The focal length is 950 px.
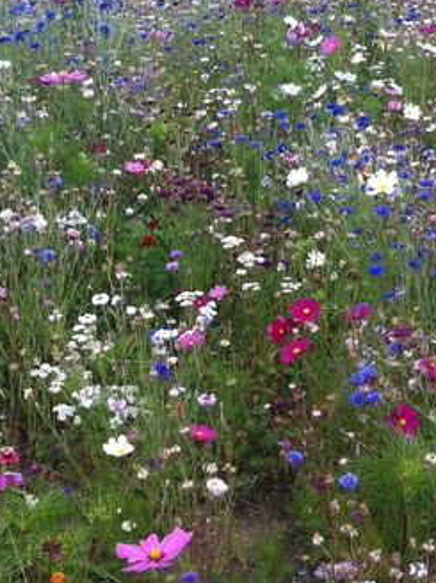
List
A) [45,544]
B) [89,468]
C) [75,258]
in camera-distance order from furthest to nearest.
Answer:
[75,258], [89,468], [45,544]

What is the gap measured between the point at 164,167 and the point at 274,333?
5.24 feet

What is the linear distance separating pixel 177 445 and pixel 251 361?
649 millimetres

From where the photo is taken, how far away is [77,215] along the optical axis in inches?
140

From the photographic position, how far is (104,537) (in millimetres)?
2474

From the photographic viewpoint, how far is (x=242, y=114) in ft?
15.3

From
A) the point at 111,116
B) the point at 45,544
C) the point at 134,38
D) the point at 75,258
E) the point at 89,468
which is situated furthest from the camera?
the point at 134,38

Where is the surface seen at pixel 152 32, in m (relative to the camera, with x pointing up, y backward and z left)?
(1.48, -5.44, 0.38)

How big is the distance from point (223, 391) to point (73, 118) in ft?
7.48

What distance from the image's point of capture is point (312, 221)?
12.2 ft

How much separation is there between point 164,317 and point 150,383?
526 mm

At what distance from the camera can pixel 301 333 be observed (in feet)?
9.67

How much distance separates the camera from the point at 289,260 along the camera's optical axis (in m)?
3.52

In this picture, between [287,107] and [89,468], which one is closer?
[89,468]

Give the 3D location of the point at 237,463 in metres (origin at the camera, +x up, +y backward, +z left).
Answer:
(-0.51, -2.84, -0.06)

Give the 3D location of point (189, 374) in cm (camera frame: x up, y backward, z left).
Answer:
(-24, -276, 8)

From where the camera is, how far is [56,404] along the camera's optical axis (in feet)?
9.88

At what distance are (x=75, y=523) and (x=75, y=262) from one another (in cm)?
109

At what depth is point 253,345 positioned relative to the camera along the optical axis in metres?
3.18

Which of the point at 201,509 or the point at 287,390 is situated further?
the point at 287,390

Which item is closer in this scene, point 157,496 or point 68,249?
point 157,496

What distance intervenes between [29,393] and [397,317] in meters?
1.10

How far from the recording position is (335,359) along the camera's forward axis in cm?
291
